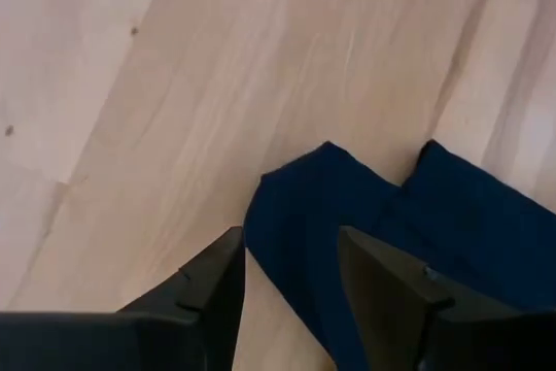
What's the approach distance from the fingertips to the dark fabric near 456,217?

~4.1 inches

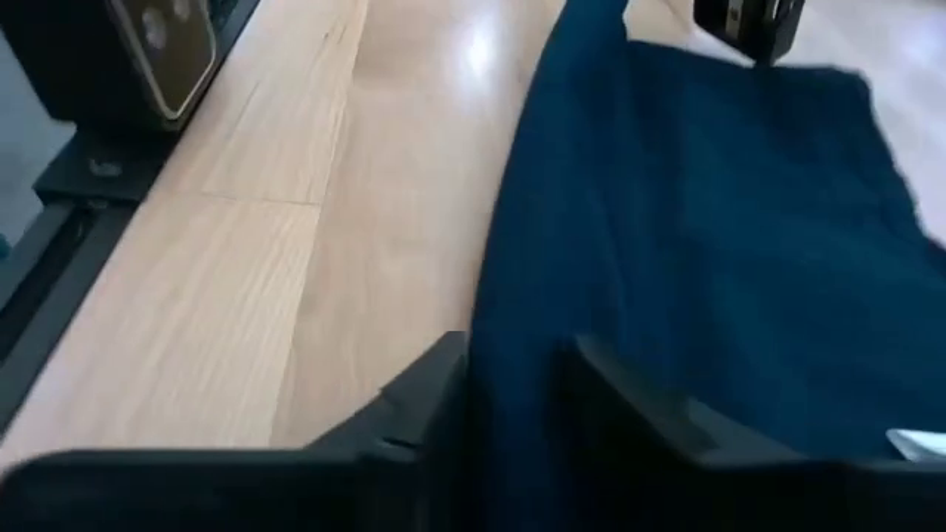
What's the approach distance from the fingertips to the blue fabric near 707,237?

~1.9 inches

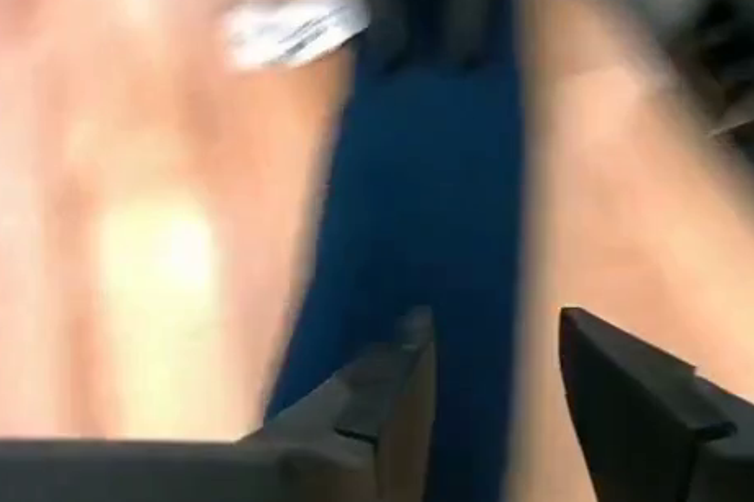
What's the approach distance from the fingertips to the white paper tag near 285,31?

~6.4 inches

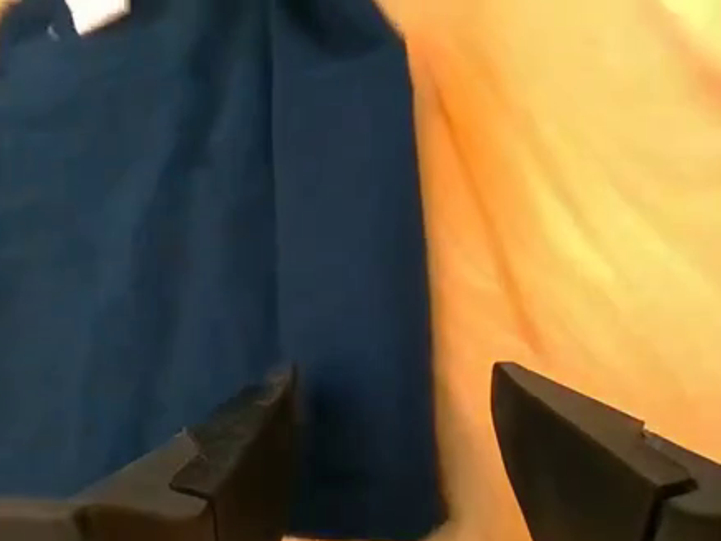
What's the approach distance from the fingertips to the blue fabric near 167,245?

~2.6 inches

